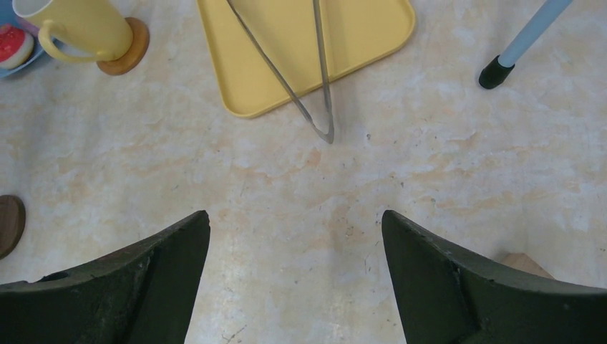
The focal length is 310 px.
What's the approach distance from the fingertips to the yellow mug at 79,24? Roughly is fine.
~28 cm.
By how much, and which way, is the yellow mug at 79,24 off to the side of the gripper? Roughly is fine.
26 cm to the left.
